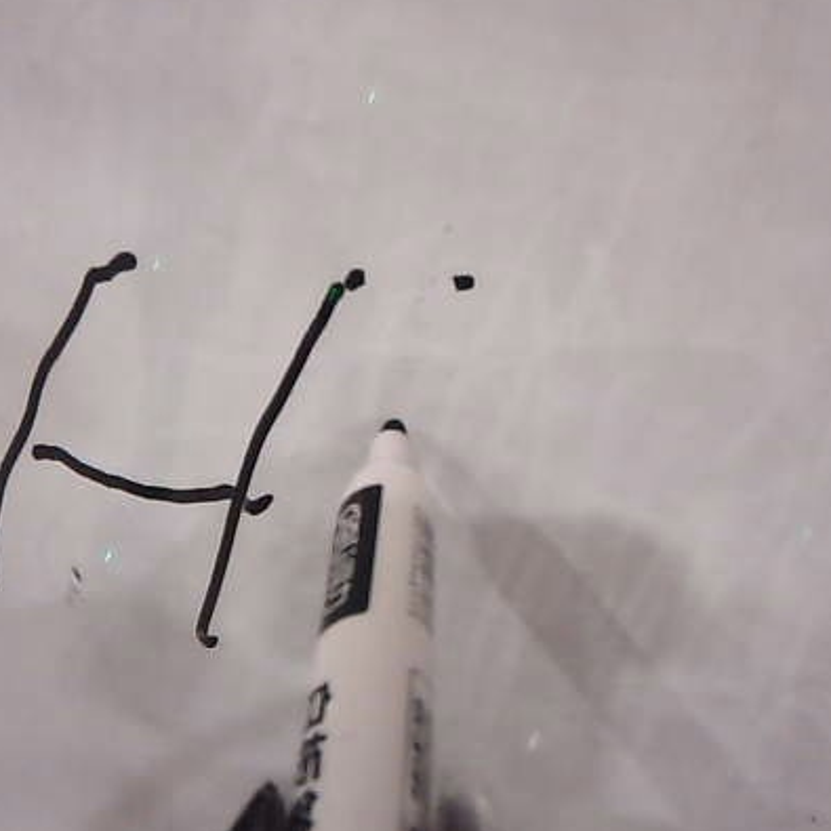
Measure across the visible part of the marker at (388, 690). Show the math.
Real span: about 1.4 cm
Endpoints: (312, 690), (430, 690)
Apparent span = 430 - 312 = 118 px
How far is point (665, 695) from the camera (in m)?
0.18
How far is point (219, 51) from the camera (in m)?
0.16
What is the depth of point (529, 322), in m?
0.16
